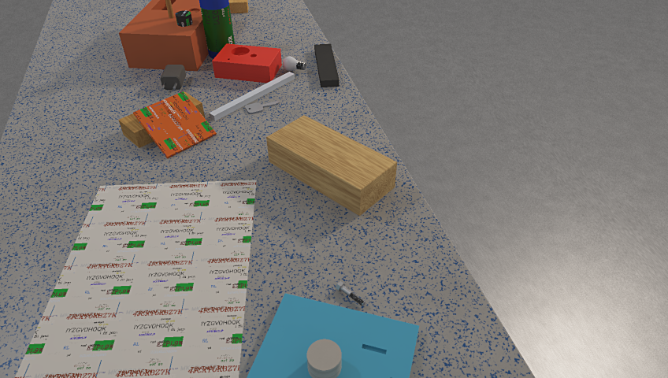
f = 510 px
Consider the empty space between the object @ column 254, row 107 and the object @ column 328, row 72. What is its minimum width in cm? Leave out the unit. 8
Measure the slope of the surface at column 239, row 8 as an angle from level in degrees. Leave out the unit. 90
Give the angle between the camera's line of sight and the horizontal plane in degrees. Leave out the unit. 41
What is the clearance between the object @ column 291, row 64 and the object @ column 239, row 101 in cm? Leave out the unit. 1
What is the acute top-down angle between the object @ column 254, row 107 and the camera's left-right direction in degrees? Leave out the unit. 26
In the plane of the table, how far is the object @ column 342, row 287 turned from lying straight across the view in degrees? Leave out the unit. 44
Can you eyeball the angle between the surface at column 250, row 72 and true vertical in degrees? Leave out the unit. 0
